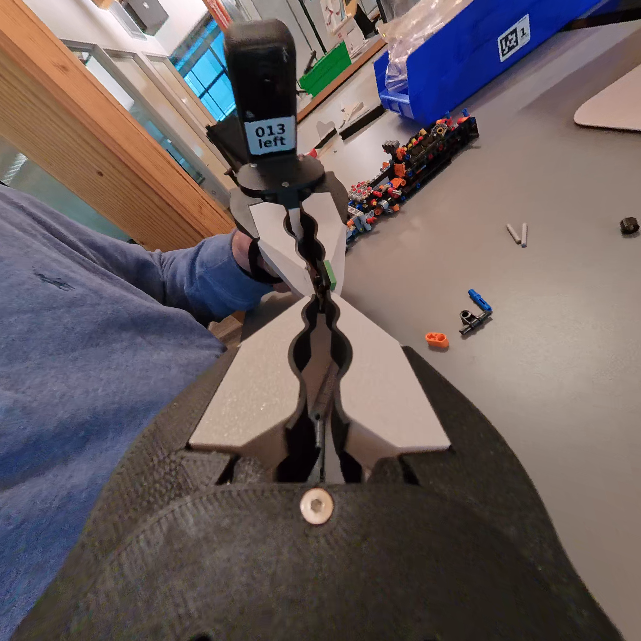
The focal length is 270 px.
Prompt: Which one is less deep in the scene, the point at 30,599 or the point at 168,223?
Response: point at 30,599

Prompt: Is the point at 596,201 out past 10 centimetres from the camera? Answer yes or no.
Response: yes

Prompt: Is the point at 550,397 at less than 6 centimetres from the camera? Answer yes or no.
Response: no

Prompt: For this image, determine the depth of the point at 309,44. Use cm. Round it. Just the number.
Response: 457

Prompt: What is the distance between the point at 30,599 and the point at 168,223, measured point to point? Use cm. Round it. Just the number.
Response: 71

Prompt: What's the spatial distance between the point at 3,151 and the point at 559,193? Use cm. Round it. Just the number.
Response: 471

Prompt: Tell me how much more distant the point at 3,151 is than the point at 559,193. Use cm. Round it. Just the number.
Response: 261

